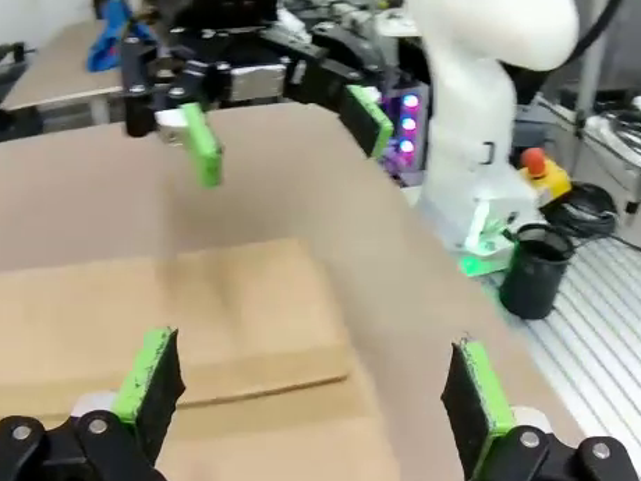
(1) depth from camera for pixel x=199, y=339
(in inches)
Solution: 10.5 in
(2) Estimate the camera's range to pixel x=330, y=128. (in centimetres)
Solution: 72.8 cm
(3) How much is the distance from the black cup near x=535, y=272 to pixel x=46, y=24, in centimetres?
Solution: 288.1 cm
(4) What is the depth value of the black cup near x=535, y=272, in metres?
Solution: 0.595 m
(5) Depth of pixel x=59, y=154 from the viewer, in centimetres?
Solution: 67.2 cm
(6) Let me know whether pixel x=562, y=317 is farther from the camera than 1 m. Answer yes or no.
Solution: no
